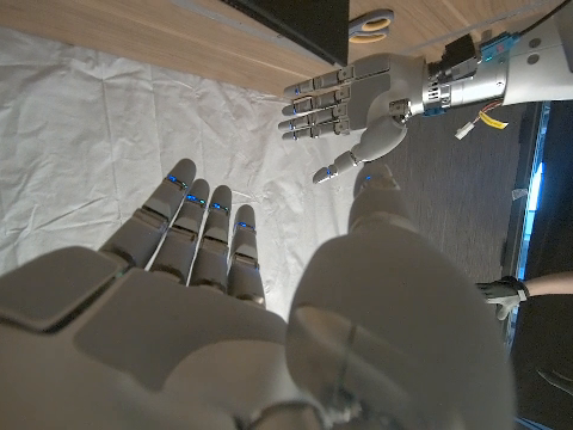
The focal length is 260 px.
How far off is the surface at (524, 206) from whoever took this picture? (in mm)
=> 1563 millimetres.
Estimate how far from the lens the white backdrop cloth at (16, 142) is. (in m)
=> 0.447 metres.
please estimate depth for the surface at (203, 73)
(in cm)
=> 67.6 centimetres.
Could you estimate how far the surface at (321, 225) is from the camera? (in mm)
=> 1082 millimetres.
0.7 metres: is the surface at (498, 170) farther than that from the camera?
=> Yes.
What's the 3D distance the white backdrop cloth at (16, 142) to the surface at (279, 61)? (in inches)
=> 22.5 inches.
